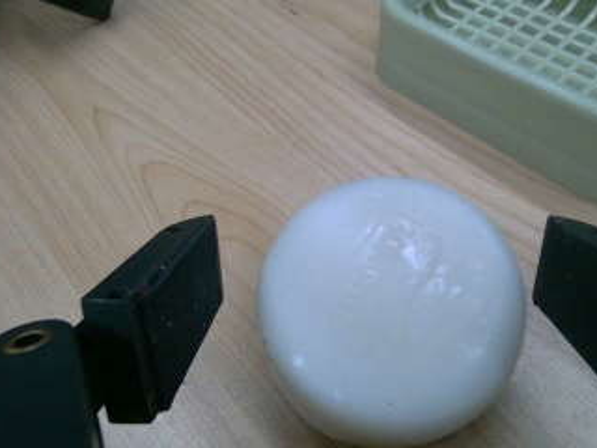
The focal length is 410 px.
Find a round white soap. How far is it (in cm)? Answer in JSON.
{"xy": [392, 286], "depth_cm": 9.3}
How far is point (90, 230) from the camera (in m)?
0.150
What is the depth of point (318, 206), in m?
0.106
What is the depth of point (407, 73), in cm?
16.3
